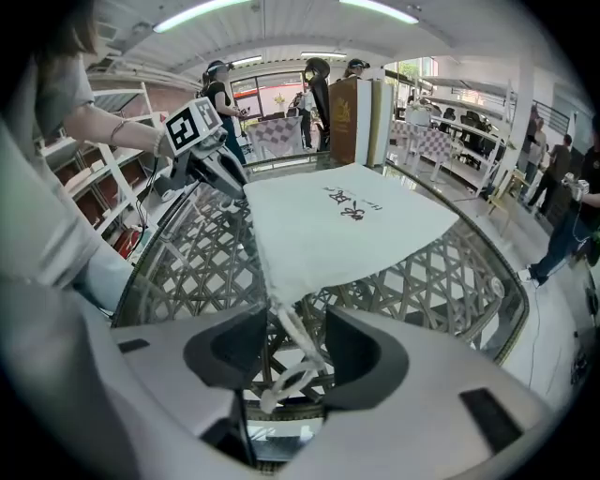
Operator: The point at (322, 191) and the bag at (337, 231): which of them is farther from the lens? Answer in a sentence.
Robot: Measured from the camera, the farther of the point at (322, 191) and the bag at (337, 231) is the point at (322, 191).
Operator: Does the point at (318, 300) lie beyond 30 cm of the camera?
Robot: no
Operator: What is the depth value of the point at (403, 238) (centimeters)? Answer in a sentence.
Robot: The estimated depth of the point at (403, 238) from the camera is 15.1 cm.
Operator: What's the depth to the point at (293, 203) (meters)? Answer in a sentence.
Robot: The camera is separated from the point at (293, 203) by 0.214 m.
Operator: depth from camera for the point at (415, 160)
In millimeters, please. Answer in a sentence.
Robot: The range from the camera to the point at (415, 160) is 1398 mm.
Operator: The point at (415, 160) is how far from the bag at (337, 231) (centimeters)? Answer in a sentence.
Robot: The 3D distance between the bag at (337, 231) and the point at (415, 160) comes to 218.0 cm.
